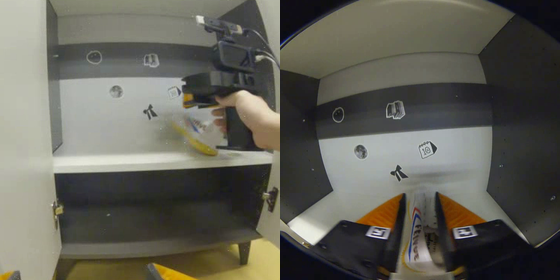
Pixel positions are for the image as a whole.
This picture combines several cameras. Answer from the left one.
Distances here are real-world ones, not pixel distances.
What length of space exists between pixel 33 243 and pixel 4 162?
0.15 meters

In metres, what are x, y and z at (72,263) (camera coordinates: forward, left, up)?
(0.496, 0.148, -0.343)

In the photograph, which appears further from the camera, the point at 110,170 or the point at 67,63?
the point at 67,63

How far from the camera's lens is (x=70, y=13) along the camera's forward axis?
1.857 ft

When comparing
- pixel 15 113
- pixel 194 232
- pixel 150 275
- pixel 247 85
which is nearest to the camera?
pixel 150 275

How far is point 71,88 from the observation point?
0.61 metres

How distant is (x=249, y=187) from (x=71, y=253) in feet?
1.52

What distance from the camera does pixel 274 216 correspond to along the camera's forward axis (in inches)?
17.82

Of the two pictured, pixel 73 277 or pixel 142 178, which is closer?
pixel 73 277

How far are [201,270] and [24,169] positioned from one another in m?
0.51

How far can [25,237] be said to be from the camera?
24.7 cm

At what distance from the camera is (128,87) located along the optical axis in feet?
2.11

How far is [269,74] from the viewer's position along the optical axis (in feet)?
1.56

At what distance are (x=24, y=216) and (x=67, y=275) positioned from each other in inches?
12.77

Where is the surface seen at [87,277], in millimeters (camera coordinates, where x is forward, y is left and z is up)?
(465, 103, -365)

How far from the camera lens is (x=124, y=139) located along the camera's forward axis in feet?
2.18

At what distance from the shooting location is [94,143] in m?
0.65
